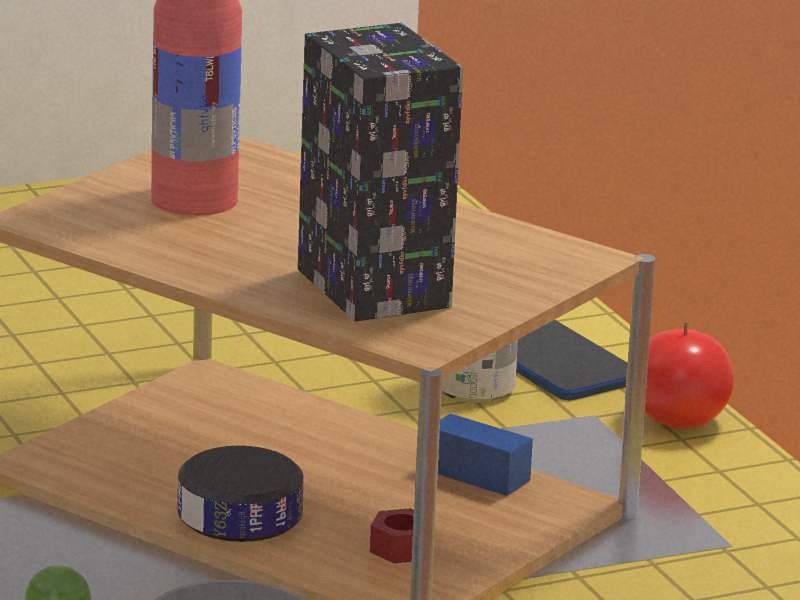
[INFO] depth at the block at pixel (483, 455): 256 cm
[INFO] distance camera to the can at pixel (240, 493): 247 cm
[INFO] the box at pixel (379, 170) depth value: 234 cm
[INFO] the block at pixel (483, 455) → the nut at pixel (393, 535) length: 13 cm
